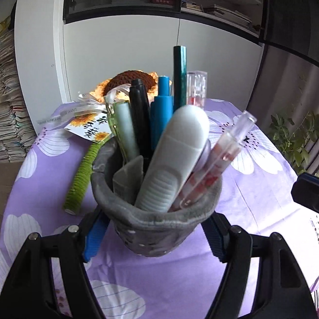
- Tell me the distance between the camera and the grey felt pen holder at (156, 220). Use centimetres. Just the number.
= 5.6
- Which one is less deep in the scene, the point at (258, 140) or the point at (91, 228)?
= point at (91, 228)
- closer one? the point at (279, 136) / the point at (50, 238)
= point at (50, 238)
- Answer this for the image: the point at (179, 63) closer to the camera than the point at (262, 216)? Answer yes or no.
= Yes
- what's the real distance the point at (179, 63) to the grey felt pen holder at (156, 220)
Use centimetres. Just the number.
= 7.2
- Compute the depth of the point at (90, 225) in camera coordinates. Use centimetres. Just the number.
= 7.6
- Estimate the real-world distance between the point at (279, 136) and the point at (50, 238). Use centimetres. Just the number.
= 71.9
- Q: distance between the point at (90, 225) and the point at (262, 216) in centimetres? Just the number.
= 22.5
